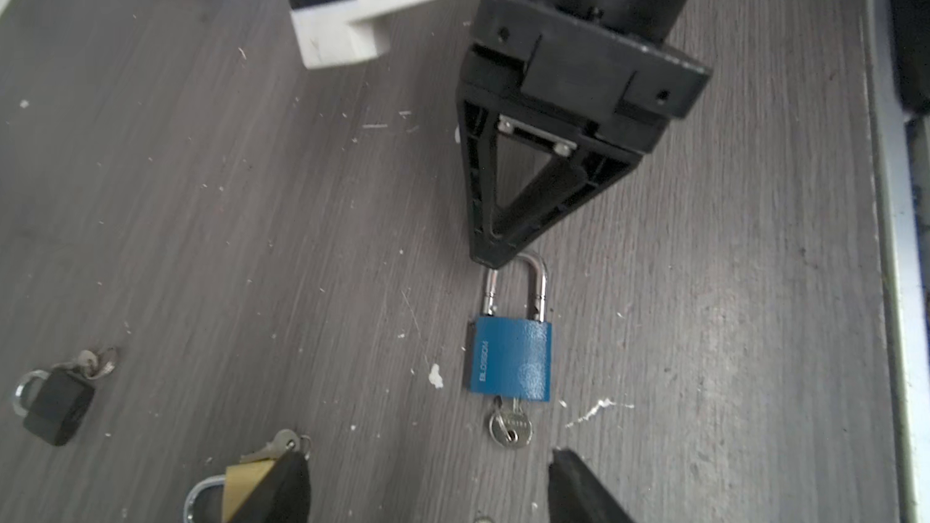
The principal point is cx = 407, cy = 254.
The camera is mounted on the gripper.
Q: Estimate the camera-relative 3D coordinates of the silver key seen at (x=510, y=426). Units: centimeters. Axes: x right, y down, z forward.
A: (4.2, 8.4, 20.1)
Q: how far is the blue padlock from the camera along each axis (x right, y down, z forward)? give three numbers in centimeters.
A: (4.3, 4.5, 19.9)
